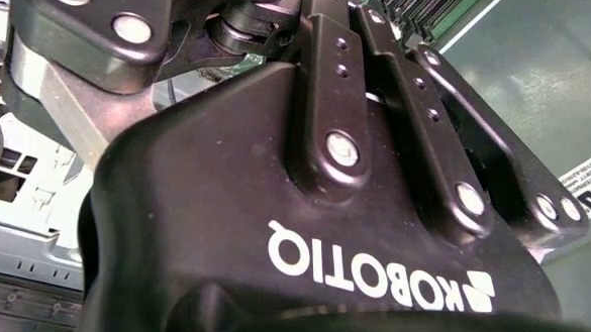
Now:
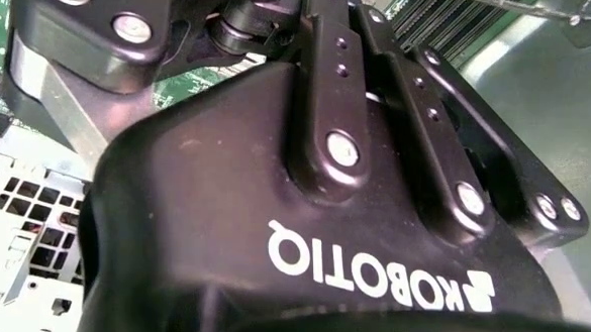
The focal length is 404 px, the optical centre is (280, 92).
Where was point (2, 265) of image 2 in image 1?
[51, 166]
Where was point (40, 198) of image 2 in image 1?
hidden
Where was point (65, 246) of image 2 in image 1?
hidden
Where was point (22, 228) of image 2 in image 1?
hidden
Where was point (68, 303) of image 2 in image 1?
hidden
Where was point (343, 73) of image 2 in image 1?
on the gripper
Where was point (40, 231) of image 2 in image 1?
hidden
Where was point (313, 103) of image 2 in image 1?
on the gripper
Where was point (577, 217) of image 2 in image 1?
on the gripper
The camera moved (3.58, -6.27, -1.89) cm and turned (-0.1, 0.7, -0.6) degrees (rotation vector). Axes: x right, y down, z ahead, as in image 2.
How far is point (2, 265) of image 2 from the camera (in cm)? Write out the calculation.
Same point in image 1: (51, 166)
Lens distortion: small
With the camera's turn undone = (51, 166) rotated by (0.1, -0.7, 0.6) degrees = (44, 163)
Shift in y = 163 - 265 = -102 px
Pixels from centre = 163 - 92 = 71 px
Depth = (focal length * move down - pixels from centre * move ahead) / shift = (404 * (-6.27) - 71 * (-1.89)) / (-102) = (-2533.08 - (-134.19)) / (-102) = -2398.89 / (-102) = 23.5 cm
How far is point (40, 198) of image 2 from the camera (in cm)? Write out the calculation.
Same point in image 1: hidden, so can't triangulate
Depth ≈ 26.7 cm
